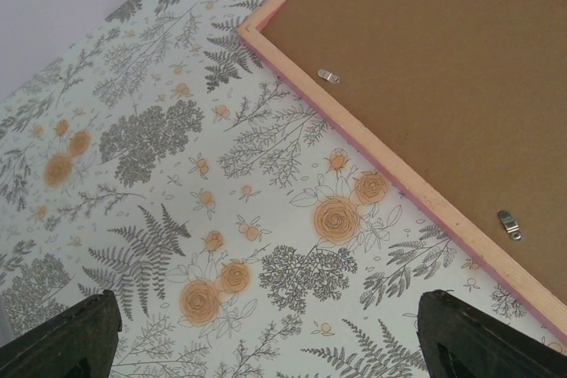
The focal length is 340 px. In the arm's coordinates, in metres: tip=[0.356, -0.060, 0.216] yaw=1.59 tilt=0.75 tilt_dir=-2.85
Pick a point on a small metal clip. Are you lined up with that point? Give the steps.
Small metal clip: pixel (505, 216)
Where the gripper would land if lowered straight down: (328, 295)
Error right in the image ≈ 0.142 m
Error up in the image ≈ 0.057 m
Image right, in the arm's axes = (cos(yaw), sin(yaw)) = (cos(1.59), sin(1.59)) = (-0.019, 1.000)
Image up, in the arm's axes = (-sin(yaw), cos(yaw)) = (-1.000, -0.019)
Move = error right · image right + error up · image up = 0.142 · (-0.019, 1.000) + 0.057 · (-1.000, -0.019) = (-0.060, 0.141) m
Goal = tip + move = (0.356, -0.060) + (-0.060, 0.141) = (0.296, 0.081) m
Distance to move = √((-0.060)² + 0.141²) = 0.153 m
Lined up (within 0.02 m)? 0.153 ≥ 0.02, so no
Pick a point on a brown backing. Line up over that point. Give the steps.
Brown backing: pixel (465, 72)
Where the gripper would land if lowered straight down: (328, 295)
Error right in the image ≈ 0.135 m
Error up in the image ≈ 0.186 m
Image right, in the arm's axes = (cos(yaw), sin(yaw)) = (cos(1.59), sin(1.59)) = (-0.019, 1.000)
Image up, in the arm's axes = (-sin(yaw), cos(yaw)) = (-1.000, -0.019)
Move = error right · image right + error up · image up = 0.135 · (-0.019, 1.000) + 0.186 · (-1.000, -0.019) = (-0.189, 0.131) m
Goal = tip + move = (0.356, -0.060) + (-0.189, 0.131) = (0.167, 0.071) m
Distance to move = √((-0.189)² + 0.131²) = 0.230 m
Lined up before the move (within 0.02 m)? 0.230 ≥ 0.02, so no
